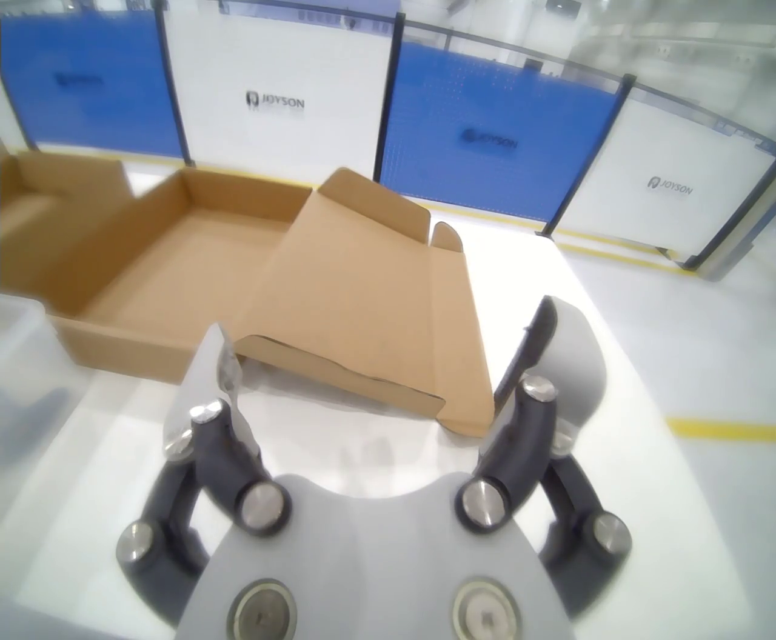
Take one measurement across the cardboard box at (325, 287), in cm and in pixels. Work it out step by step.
True span ≈ 48.5 cm
Edges: (78, 243), (475, 314)
Apparent span = √((475 - 78)² + (314 - 243)²) = 403 px
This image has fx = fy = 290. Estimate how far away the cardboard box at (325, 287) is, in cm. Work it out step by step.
Depth = focal length · true span / apparent span = 290 · 48.5 / 403 = 34.9 cm
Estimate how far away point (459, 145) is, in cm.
204.8
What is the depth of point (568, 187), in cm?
223.5
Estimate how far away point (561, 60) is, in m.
1.686
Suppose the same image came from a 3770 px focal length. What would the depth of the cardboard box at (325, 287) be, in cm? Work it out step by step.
Depth = focal length · true span / apparent span = 3770 · 48.5 / 403 = 453.7 cm
